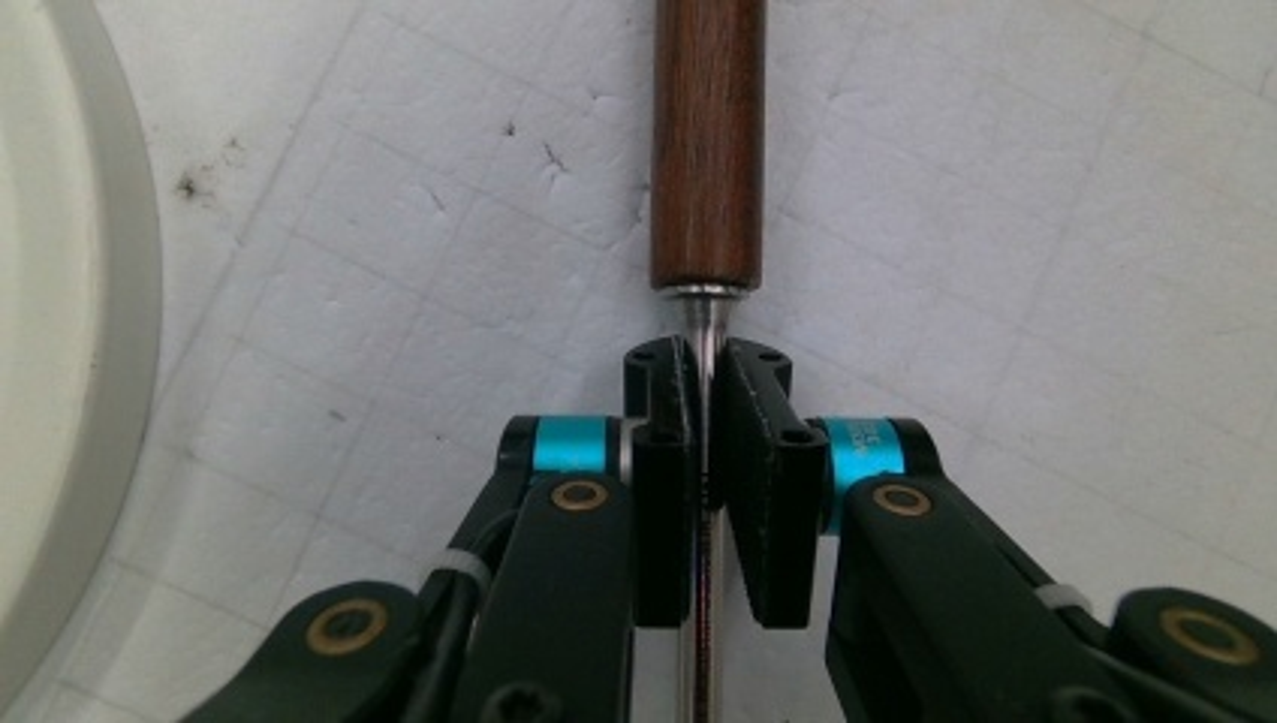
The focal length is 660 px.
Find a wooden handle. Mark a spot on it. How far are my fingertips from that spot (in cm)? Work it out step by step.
Where the fingertips would meet: at (694, 405), depth ~ 11.4 cm
Wooden handle: at (712, 31), depth ~ 8.6 cm
Forward = object depth - fingertip depth = 8.6 - 11.4 = -2.8 cm
Right of the fingertips ~ 0.0 cm
Down from the fingertips ~ -5.1 cm
Distance = sqrt(forward**2 + right**2 + down**2) = sqrt((-2.8)**2 + 0.0**2 + (-5.1)**2) = 5.8 cm
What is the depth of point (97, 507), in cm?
9.8
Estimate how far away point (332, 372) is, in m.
0.105
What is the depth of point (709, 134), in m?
0.085
